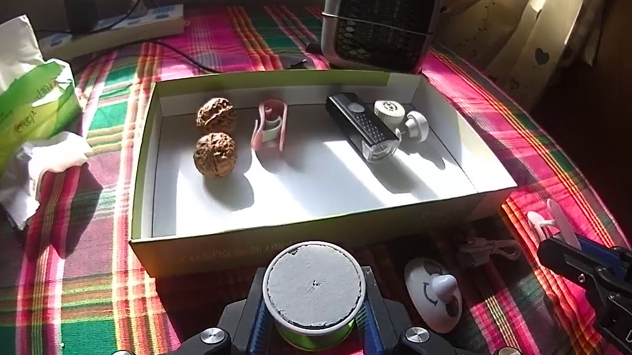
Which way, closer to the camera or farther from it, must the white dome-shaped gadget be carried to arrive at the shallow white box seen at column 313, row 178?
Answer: farther
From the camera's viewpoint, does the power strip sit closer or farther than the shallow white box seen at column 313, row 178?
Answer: farther
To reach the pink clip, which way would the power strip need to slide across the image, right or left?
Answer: right
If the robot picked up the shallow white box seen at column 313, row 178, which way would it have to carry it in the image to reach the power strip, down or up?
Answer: up
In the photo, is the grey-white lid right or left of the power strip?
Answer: right
